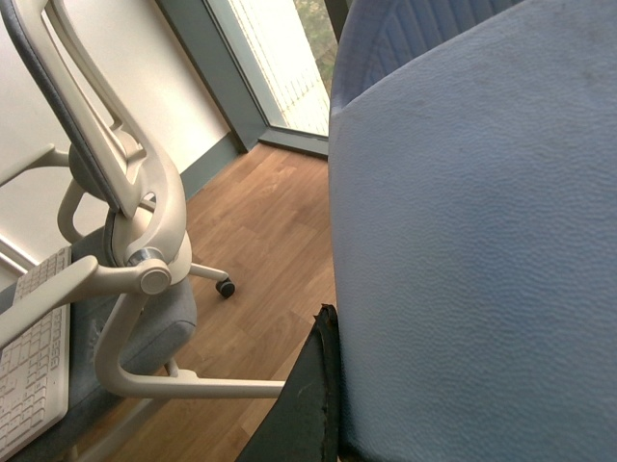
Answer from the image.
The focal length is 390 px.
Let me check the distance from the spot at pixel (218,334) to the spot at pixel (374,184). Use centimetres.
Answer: roughly 107.8 centimetres
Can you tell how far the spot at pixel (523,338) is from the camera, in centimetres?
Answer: roughly 6.0 centimetres
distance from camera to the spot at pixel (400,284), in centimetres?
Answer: roughly 6.8 centimetres
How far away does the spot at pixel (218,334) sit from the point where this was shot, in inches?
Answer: roughly 42.4 inches
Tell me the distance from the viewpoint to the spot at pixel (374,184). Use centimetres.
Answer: roughly 7.2 centimetres
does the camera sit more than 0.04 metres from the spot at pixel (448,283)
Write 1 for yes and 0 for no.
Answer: 1
